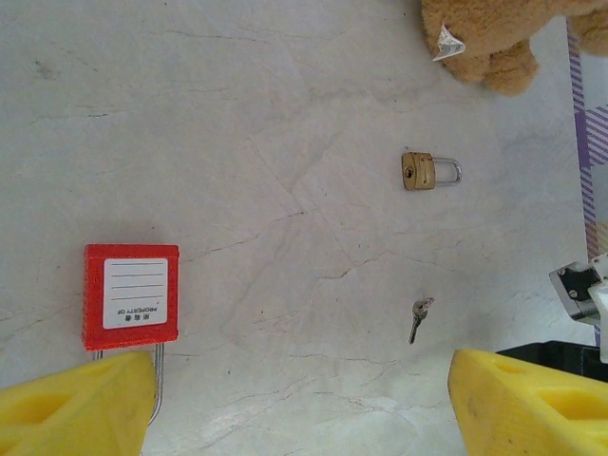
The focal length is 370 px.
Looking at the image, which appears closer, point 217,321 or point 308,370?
point 217,321

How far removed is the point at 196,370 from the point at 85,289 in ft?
0.24

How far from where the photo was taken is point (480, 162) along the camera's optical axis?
0.37 metres

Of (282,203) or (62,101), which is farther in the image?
(282,203)

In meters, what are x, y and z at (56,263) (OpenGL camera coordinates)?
(-0.108, -0.015, -0.166)

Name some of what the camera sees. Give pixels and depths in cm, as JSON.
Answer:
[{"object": "red padlock", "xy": [131, 296], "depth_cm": 16.4}, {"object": "small loose key", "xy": [419, 318], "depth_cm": 30.1}, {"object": "brass padlock", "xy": [425, 173], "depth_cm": 29.6}]

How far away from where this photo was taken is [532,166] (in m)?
0.43

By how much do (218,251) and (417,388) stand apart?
0.20m

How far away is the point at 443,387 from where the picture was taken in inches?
12.44

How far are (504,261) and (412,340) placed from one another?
0.16 meters

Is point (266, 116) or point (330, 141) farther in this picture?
point (330, 141)

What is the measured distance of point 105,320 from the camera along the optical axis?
15.8cm

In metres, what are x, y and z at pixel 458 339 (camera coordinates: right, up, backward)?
(0.143, -0.099, -0.331)

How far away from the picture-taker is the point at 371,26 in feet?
0.95

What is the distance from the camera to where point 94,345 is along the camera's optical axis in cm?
15.5

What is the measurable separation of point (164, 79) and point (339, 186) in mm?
129

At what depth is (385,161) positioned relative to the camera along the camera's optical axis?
0.29 meters

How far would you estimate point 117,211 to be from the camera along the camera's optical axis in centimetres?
18.1
